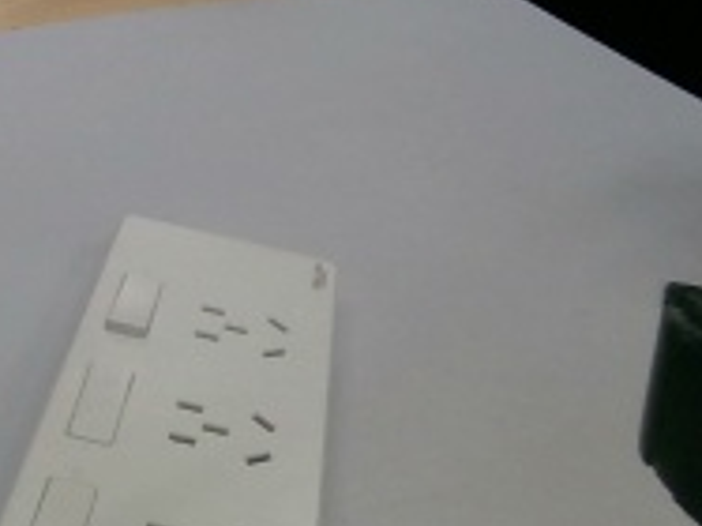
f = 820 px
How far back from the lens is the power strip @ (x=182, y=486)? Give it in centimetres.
The camera is 22.5 centimetres from the power strip @ (x=182, y=486).
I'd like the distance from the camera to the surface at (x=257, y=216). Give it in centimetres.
Estimated at 36.9 centimetres.
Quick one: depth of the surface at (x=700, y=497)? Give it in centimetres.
It's 9.2 centimetres away.
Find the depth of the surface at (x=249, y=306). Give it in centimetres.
28.8 centimetres from the camera.
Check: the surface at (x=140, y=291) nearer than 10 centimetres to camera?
No
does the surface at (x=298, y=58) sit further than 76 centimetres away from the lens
No
